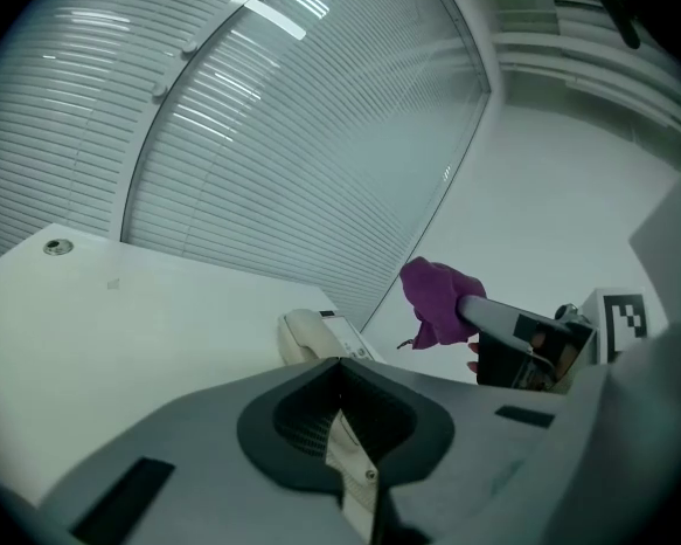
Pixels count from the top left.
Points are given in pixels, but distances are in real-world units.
The distance from pixel column 306, row 261 to pixel column 345, row 351 is 418 millimeters.
In this image, the depth of pixel column 432, row 178 is roughly 765 millimeters.
Pixel column 341, row 220 sits 604 millimeters from the camera.
Relative to the camera, pixel column 491, row 232 sits at a depth of 726 millimeters.
